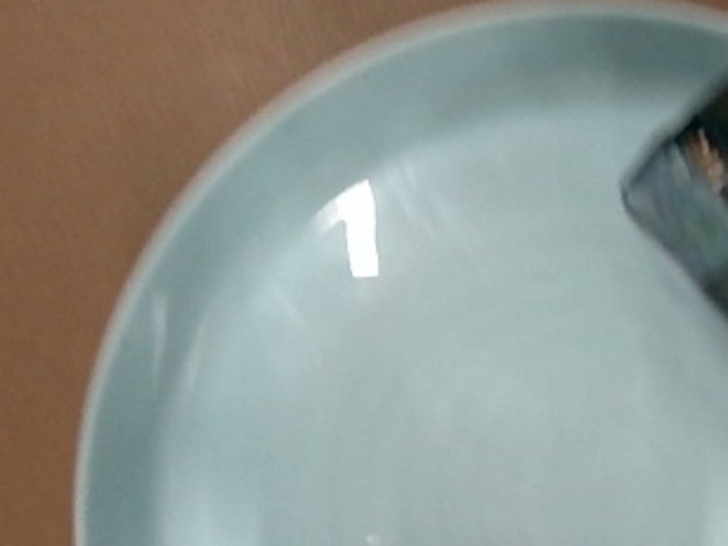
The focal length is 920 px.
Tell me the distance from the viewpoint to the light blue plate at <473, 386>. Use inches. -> 7.1 inches
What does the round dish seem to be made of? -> Glazed ceramic, by the look of it.
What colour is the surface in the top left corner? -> The surface in the top left corner is brown.
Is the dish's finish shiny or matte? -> It looks shiny, with bright white reflections on it.
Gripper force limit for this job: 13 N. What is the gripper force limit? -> 13 N
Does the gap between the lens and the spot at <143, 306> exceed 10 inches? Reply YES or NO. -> NO
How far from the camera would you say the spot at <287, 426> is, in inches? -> 7.2 inches
